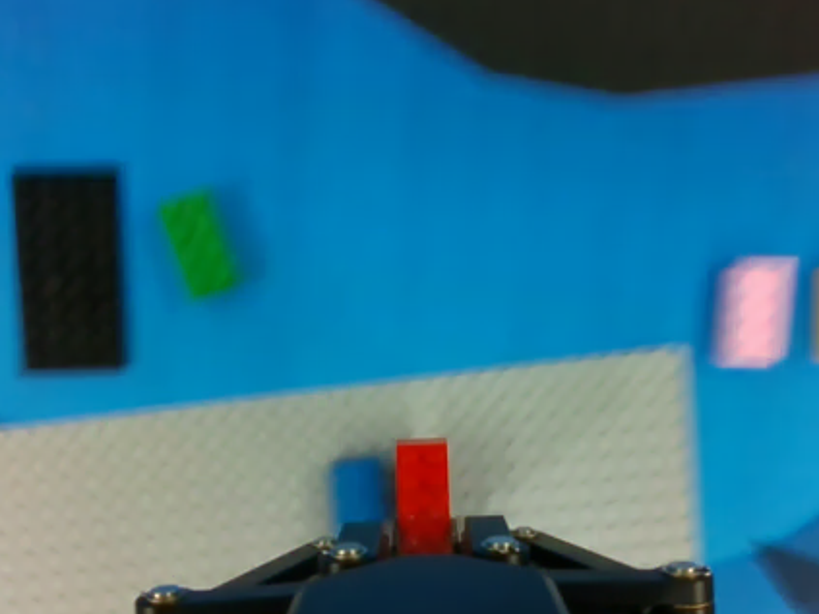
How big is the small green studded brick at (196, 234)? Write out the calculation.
Actual size ≈ 3.1 cm
Edges: (182, 198), (218, 292)
Size in the image = √((218 - 182)² + (292 - 198)²) = 101 px
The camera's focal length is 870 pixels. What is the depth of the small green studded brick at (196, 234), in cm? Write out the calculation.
Depth = focal length · actual size / size in the image = 870 · 3.1 / 101 = 26.7 cm
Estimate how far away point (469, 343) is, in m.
0.291
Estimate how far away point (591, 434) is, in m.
0.293
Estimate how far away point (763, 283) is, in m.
0.282
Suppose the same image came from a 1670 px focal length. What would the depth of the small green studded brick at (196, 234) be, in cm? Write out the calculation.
Depth = focal length · actual size / size in the image = 1670 · 3.1 / 101 = 51.3 cm
